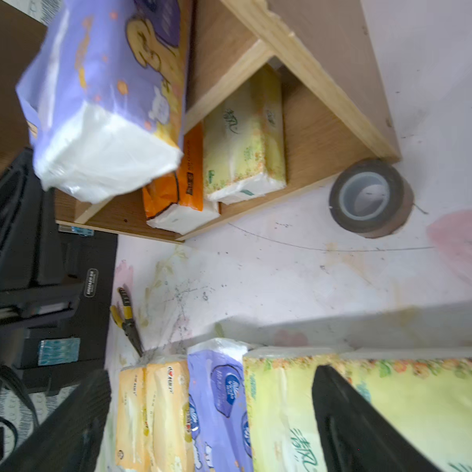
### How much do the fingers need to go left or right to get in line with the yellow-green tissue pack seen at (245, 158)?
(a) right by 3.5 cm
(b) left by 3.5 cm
(a)

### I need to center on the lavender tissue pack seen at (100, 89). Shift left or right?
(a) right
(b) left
(b)

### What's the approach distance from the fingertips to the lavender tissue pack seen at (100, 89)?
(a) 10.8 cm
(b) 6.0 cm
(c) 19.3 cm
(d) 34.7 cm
(b)

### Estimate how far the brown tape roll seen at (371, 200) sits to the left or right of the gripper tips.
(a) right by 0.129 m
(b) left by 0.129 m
(a)

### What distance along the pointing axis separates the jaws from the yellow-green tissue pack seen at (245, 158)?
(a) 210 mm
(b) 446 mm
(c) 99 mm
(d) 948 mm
(a)

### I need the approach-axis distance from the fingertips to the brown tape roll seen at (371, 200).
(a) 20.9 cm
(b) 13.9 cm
(b)

